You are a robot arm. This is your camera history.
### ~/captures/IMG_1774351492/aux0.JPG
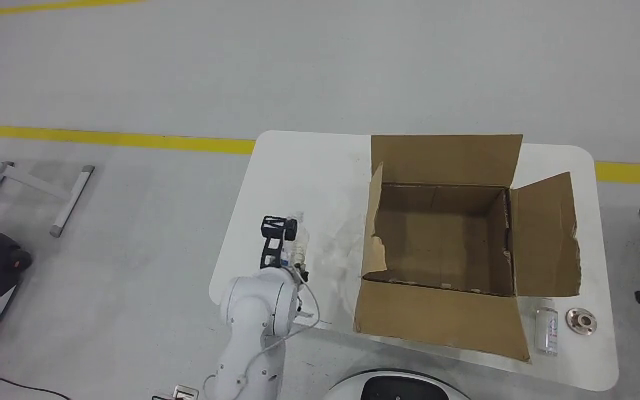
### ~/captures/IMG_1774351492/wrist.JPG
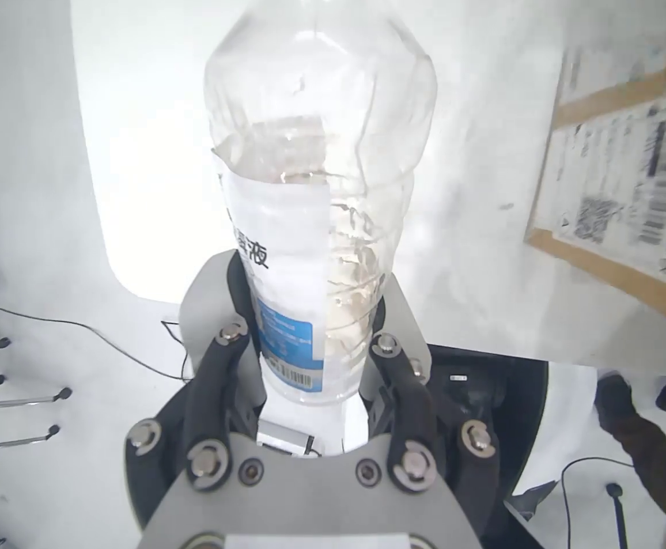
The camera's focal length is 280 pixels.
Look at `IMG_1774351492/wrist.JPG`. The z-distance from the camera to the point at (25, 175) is 932 millimetres.
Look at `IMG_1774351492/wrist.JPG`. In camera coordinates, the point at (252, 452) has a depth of 60 millimetres.
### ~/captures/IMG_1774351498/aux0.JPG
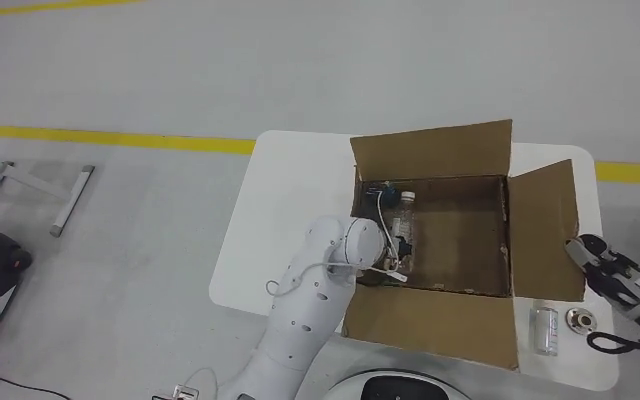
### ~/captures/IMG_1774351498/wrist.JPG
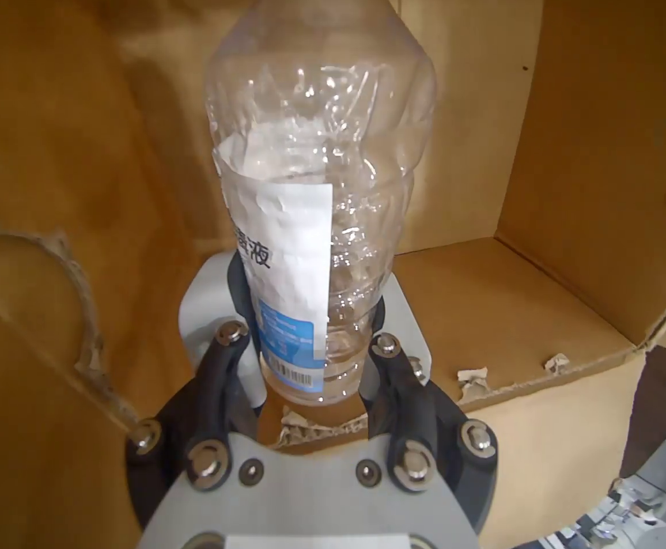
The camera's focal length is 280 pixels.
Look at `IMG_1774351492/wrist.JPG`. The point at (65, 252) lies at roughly 1026 millimetres from the camera.
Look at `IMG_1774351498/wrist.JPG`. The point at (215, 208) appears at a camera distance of 223 millimetres.
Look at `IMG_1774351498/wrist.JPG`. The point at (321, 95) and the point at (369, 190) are 25 millimetres apart.
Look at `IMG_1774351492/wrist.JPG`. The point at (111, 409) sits 1299 millimetres from the camera.
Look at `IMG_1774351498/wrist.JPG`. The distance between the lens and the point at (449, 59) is 198 millimetres.
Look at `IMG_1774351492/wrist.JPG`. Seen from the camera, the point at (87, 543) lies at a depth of 1712 millimetres.
